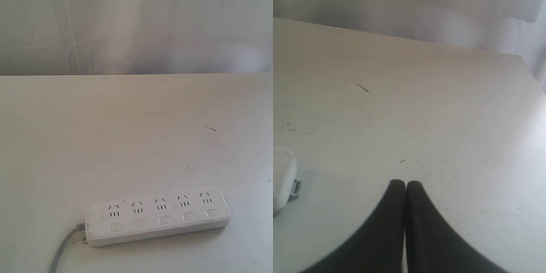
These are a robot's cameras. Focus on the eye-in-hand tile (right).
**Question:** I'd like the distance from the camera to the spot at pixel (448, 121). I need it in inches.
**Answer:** 16.1in.

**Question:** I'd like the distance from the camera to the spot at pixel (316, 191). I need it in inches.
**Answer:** 11.3in.

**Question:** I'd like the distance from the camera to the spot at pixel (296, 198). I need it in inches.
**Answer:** 11.0in.

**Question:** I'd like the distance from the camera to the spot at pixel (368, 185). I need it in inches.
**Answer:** 11.8in.

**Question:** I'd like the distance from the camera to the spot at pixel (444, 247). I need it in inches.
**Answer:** 2.8in.

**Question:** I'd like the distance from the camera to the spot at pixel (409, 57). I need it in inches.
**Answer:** 22.4in.

